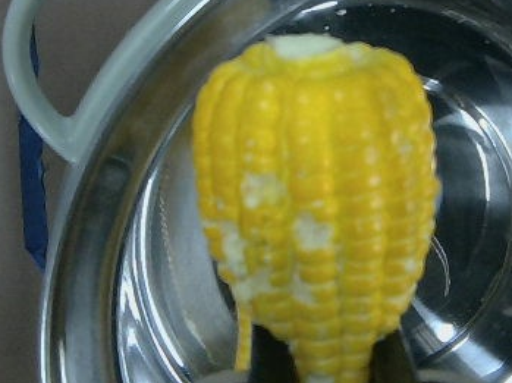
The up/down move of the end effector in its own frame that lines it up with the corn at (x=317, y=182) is 4 centimetres up.
